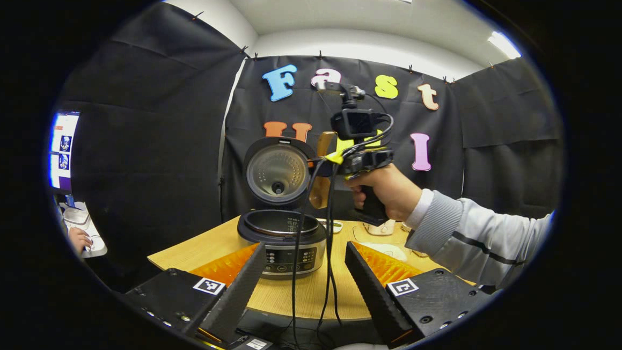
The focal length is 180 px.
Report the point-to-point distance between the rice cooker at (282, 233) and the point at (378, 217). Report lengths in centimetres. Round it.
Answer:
~20 cm.
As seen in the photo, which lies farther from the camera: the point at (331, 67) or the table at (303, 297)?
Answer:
The point at (331, 67).
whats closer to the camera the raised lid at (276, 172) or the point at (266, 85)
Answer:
The raised lid at (276, 172).
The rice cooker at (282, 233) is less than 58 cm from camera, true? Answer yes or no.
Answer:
Yes.
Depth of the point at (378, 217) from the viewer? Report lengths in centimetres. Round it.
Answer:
~24 cm.
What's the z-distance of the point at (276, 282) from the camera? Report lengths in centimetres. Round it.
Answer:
~33 cm.
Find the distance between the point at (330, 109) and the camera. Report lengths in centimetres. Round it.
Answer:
~105 cm.
